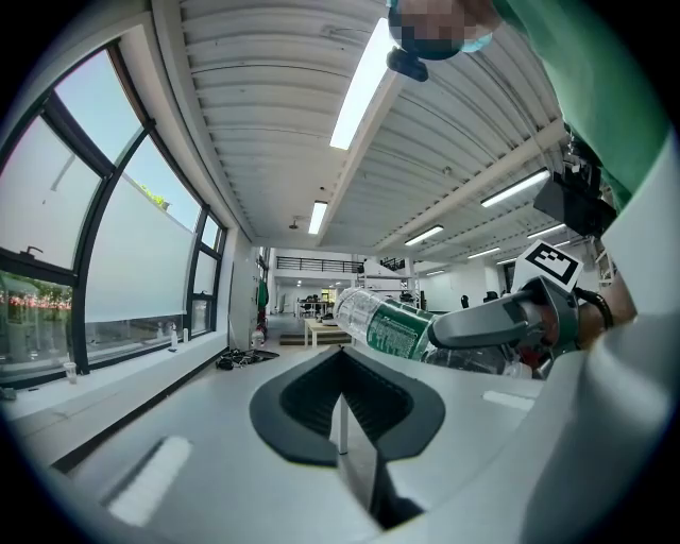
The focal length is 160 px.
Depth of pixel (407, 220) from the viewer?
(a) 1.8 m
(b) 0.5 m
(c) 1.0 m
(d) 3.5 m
d
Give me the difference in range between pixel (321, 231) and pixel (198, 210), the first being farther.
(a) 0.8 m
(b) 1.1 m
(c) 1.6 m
c
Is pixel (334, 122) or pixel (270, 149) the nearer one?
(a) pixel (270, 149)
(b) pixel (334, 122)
b
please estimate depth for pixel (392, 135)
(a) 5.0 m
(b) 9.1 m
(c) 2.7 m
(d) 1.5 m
d
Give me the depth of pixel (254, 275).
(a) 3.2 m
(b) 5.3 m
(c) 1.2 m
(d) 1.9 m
a
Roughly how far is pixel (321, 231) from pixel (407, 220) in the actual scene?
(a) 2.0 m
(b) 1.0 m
a
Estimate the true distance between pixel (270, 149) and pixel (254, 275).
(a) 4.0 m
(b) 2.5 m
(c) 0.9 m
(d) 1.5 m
b
